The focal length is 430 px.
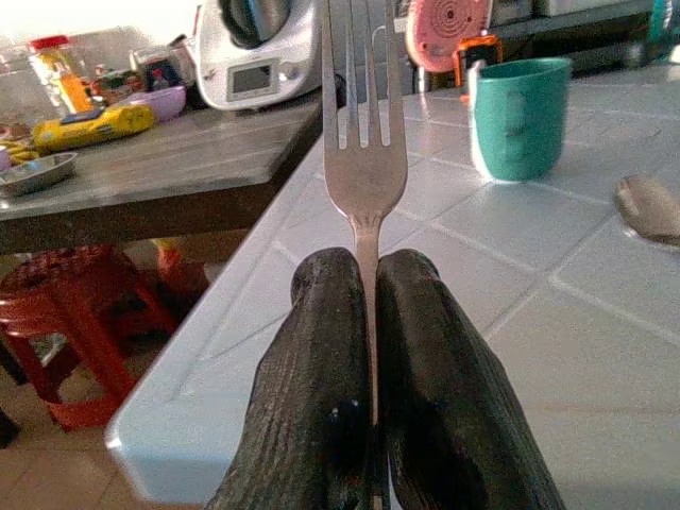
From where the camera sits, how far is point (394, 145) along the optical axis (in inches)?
4.91

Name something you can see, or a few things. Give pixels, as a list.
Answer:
- fork [364,128]

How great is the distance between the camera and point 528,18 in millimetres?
711

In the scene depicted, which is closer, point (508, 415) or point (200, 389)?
point (508, 415)

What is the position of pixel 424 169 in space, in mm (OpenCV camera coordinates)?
(88, -82, 446)

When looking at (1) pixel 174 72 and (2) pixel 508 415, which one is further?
(1) pixel 174 72

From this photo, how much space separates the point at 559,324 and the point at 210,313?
21.1cm

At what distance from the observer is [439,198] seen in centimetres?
37.9

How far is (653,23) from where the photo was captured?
25.16 inches

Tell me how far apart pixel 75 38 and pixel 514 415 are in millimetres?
1469

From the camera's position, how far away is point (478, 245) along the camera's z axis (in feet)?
0.982

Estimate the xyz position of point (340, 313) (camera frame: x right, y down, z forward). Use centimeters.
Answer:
(0.0, 1.1, 7.0)

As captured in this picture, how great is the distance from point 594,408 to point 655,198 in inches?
6.69

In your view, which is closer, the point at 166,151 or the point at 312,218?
the point at 312,218

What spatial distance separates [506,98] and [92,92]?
111.3 centimetres

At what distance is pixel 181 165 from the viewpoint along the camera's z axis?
2.189ft

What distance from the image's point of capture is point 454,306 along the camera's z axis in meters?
0.075

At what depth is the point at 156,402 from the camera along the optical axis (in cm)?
22.7
